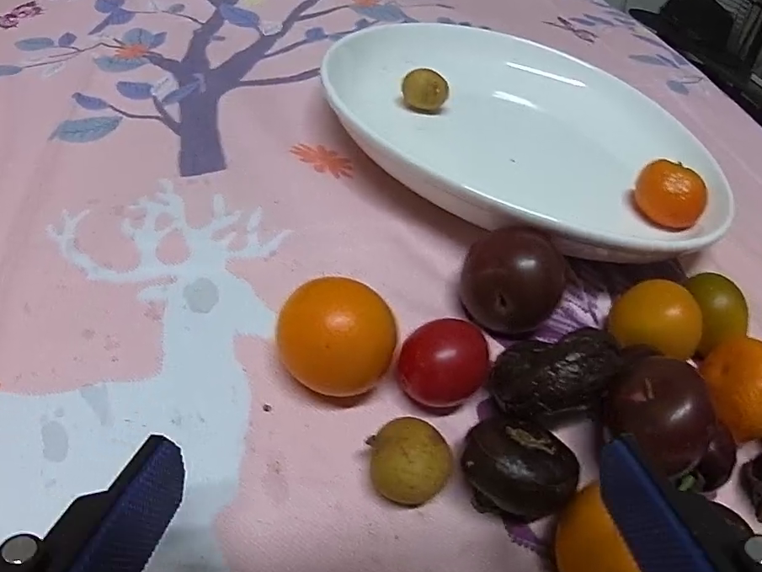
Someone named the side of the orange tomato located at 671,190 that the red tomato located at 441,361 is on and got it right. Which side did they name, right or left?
left
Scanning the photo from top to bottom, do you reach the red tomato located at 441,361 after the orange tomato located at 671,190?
yes
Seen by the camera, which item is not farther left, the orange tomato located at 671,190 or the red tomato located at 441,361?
the orange tomato
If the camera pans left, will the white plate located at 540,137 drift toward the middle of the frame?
no
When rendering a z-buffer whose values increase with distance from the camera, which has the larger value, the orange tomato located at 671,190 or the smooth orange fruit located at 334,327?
the orange tomato
